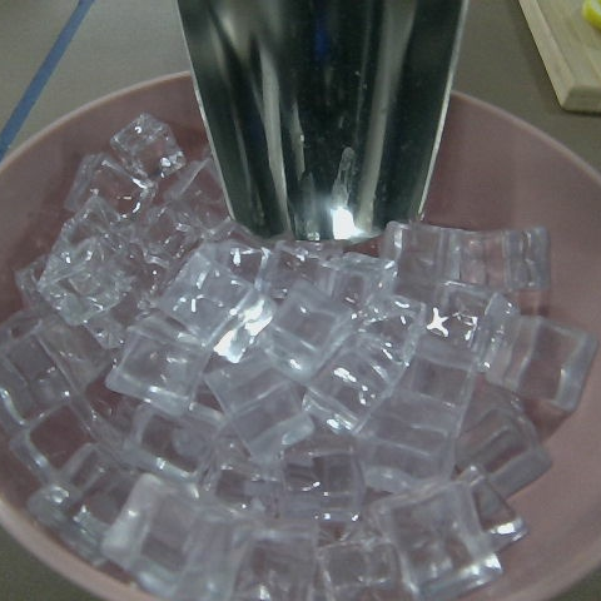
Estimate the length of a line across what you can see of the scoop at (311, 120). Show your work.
True size ~ 6.0 cm
Edges: (204, 120), (443, 120)
Size in the image = 443 - 204 = 239 px
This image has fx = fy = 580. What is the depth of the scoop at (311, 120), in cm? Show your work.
Distance = focal length * true size / size in the image = 580 * 6.0 / 239 = 14.6 cm
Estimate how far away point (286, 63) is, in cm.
13.6
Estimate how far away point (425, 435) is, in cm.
17.7
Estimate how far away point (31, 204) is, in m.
0.191
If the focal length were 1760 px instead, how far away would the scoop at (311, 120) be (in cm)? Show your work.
Distance = focal length * true size / size in the image = 1760 * 6.0 / 239 = 44.2 cm
